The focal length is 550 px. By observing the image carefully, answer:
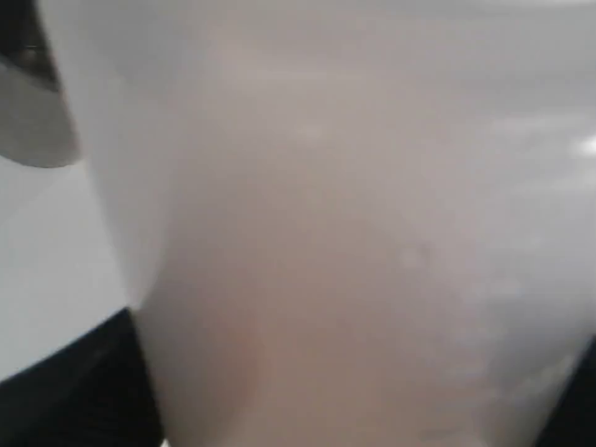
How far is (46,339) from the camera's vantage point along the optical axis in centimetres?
26.9

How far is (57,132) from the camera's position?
23.6cm

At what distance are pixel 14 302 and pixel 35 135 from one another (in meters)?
0.080

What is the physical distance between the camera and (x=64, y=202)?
28.6 centimetres

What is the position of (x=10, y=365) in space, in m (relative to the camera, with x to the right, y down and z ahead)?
(-0.127, 0.063, 0.259)

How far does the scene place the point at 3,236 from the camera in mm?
269

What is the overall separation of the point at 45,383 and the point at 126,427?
0.065 ft

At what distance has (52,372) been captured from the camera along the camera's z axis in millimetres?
85

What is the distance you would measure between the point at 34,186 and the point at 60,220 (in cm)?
2.0

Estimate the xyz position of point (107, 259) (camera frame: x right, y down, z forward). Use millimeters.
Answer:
(-96, 18, 290)

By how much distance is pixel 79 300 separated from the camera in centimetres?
27.9

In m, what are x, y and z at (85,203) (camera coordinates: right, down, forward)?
(-0.107, -0.010, 0.291)

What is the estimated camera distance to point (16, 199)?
0.275 m

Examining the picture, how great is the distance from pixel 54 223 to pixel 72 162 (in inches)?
1.25

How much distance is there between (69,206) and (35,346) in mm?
68

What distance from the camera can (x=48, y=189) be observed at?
0.930ft

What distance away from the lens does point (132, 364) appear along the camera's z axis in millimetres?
98

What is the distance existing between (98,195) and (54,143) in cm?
4.9
